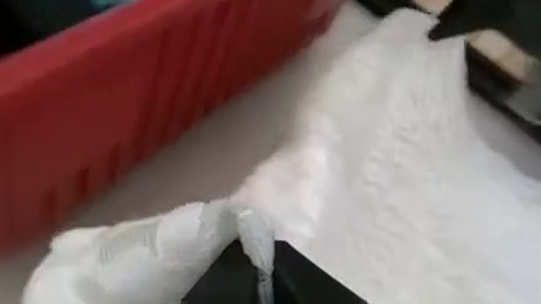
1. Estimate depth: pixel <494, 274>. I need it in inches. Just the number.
20.7
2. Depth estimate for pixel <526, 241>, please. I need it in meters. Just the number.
0.574
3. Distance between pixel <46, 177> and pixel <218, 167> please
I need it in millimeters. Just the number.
215
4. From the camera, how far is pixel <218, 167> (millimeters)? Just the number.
506
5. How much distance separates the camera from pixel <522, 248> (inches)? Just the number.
22.2
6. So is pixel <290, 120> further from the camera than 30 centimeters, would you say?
Yes.
